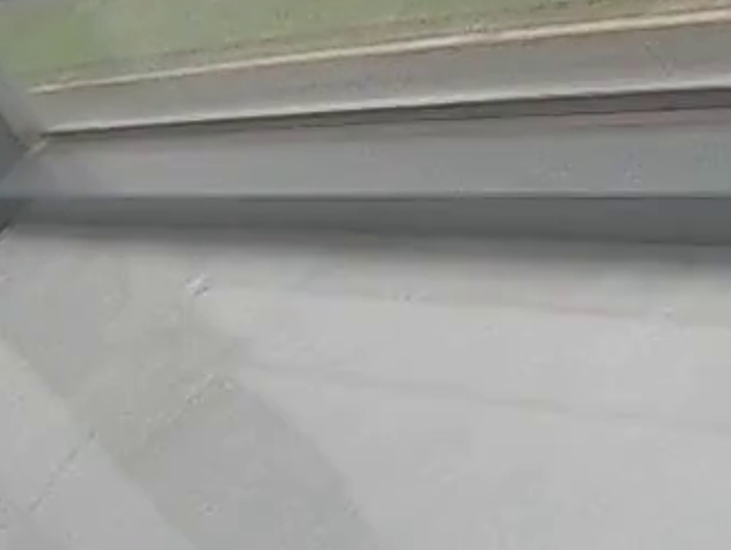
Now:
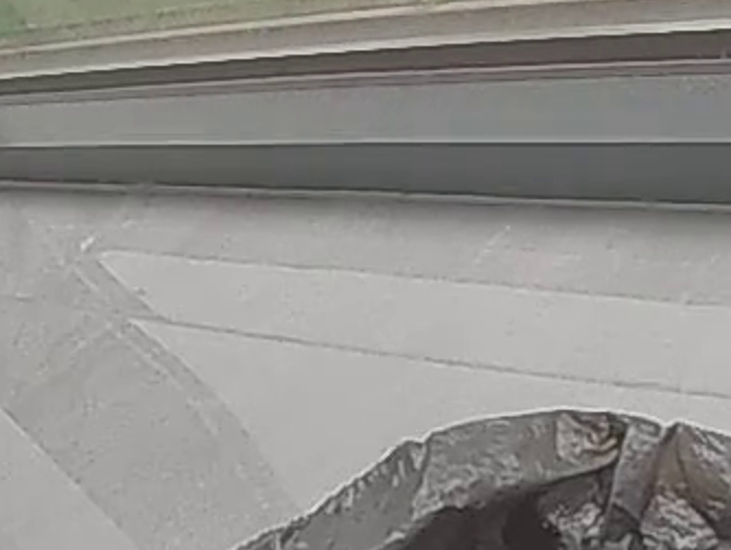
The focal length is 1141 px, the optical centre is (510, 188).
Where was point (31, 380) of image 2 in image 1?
[119, 406]
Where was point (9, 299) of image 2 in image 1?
[95, 326]
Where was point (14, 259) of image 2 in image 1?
[98, 286]
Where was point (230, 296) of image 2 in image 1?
[314, 322]
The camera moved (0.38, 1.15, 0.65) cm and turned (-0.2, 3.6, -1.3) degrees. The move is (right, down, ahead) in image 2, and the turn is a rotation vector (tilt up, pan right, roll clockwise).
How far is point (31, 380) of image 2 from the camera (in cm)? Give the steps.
Match in image 1: (119, 406)
Lens distortion: too large to triangulate
Depth by eye ~ 75.1 cm
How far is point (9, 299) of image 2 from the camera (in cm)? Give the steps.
Match in image 1: (95, 326)
Lens distortion: too large to triangulate
Depth by eye ~ 84.6 cm
